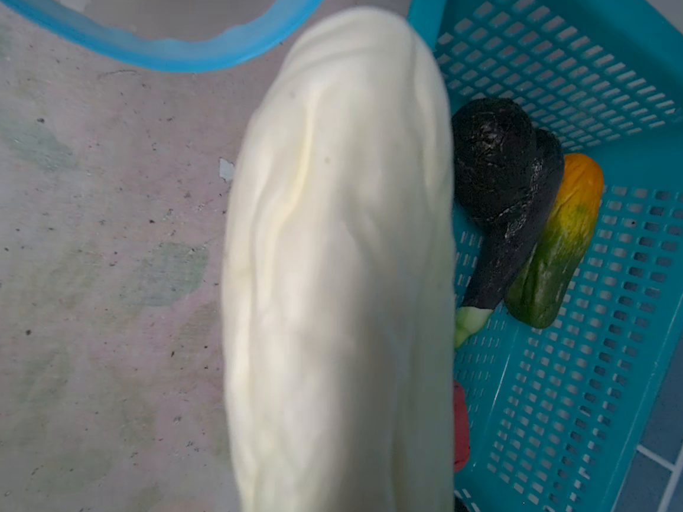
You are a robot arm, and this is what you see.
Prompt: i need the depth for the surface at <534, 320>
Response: That's 30.1 cm.

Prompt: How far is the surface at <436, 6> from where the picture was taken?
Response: It's 15.3 cm away.

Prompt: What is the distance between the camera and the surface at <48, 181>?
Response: Close to 20.1 cm.

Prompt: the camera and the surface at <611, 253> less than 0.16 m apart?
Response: no

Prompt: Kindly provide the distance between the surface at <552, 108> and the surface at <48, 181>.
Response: Somewhere around 29.5 cm.

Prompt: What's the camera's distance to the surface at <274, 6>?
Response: That's 22.9 cm.

